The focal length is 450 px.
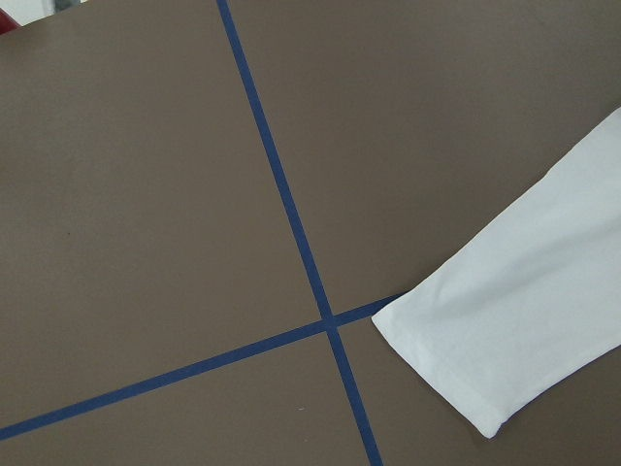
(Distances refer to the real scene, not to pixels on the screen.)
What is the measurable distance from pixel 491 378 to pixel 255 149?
288 millimetres

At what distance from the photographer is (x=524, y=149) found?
0.406 m

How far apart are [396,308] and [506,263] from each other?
10.2 cm

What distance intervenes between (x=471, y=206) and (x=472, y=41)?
0.161m

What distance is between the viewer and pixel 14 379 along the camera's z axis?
0.409m

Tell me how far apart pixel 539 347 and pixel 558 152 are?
6.76 inches

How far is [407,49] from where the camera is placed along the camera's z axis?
0.433 metres

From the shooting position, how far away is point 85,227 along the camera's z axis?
1.411 feet

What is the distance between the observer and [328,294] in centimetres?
39.8

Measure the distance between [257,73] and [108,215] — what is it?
19.9 cm

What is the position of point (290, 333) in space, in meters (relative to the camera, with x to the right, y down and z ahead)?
(-0.018, 0.086, 0.395)

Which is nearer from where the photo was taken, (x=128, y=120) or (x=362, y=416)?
(x=362, y=416)

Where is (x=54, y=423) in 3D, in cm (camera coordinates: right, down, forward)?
(-22.8, 16.7, 39.9)

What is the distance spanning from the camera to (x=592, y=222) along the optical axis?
0.387 metres

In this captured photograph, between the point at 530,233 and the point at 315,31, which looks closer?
the point at 530,233

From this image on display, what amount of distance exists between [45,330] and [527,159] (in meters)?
0.465

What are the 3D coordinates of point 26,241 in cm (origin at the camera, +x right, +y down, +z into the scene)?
(-27.3, 0.5, 43.3)

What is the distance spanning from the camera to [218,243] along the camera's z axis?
415 millimetres

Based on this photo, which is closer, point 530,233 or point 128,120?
point 530,233

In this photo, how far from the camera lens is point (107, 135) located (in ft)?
1.461

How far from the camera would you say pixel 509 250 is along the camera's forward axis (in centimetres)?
38.8
